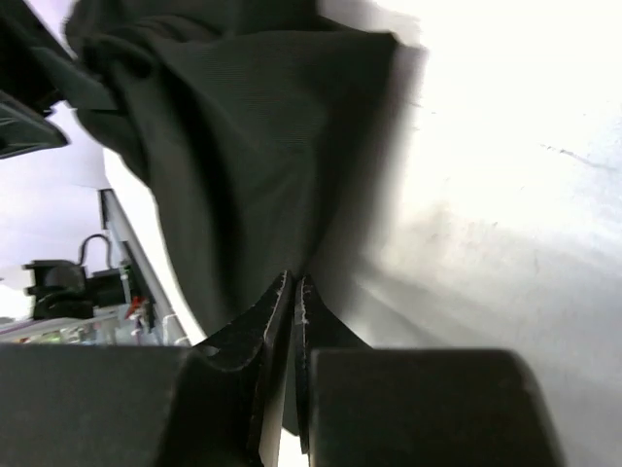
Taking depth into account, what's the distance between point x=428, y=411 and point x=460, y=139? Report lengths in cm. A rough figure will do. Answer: 10 centimetres
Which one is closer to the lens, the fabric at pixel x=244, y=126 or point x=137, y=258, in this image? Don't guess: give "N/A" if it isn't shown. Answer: the fabric at pixel x=244, y=126
